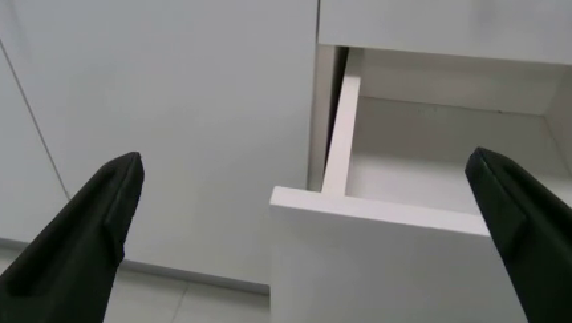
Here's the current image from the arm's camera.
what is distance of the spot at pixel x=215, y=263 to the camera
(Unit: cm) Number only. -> 70
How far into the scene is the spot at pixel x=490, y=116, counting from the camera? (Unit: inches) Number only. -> 26
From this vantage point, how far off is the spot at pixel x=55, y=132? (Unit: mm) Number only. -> 593
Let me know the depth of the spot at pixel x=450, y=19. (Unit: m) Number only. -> 0.42
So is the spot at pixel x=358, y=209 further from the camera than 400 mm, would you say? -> No
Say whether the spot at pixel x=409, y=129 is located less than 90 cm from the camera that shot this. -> Yes
